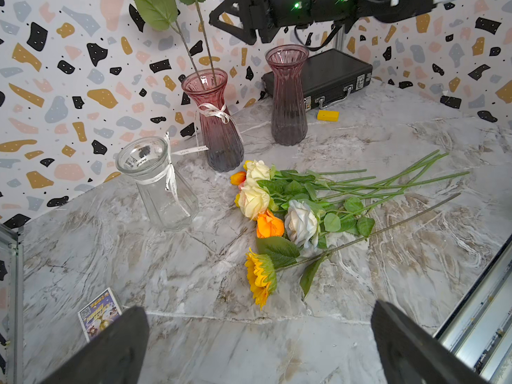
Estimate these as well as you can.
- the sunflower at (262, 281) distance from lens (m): 0.362
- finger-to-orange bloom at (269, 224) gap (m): 0.355
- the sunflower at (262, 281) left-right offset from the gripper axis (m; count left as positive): -0.004
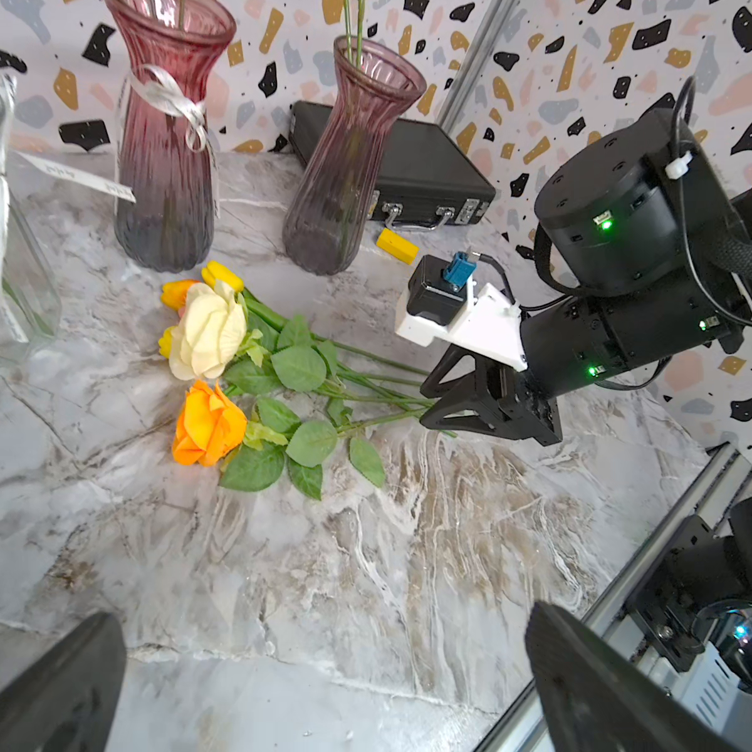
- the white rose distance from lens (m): 0.348
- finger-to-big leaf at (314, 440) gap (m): 0.289
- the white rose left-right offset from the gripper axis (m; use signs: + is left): 0.096
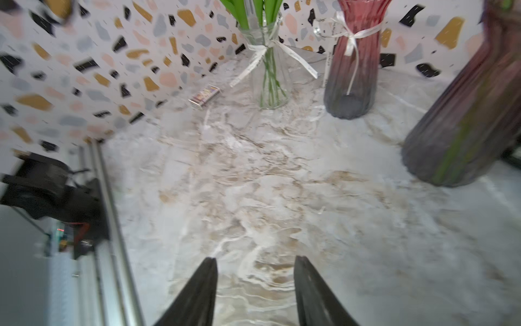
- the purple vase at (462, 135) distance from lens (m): 0.228
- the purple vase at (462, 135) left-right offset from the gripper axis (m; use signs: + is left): -0.256
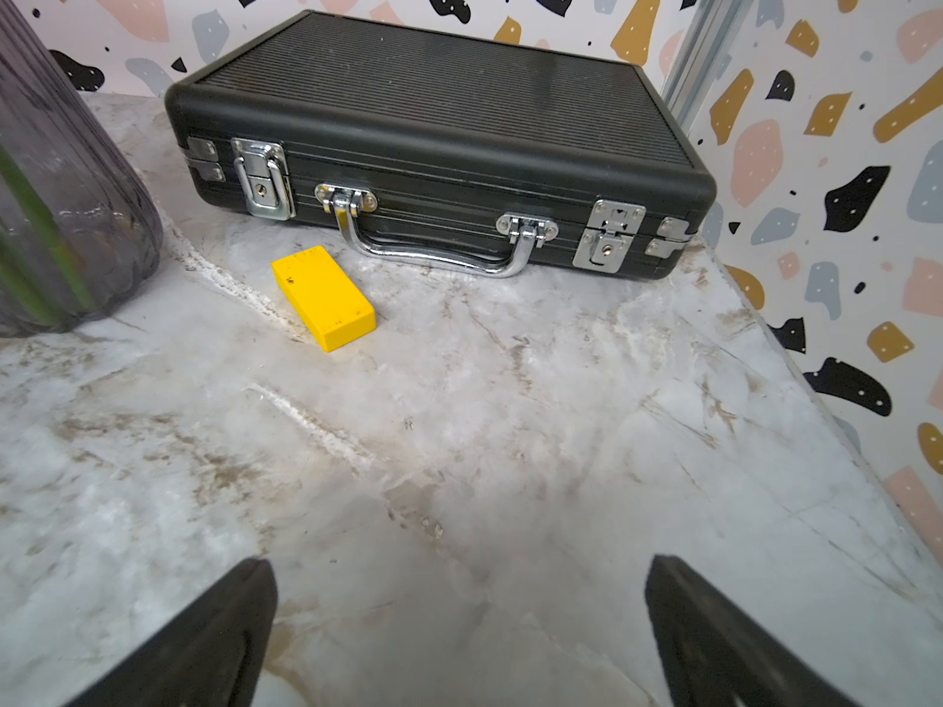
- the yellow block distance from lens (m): 0.200
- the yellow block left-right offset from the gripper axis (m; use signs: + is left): 0.066
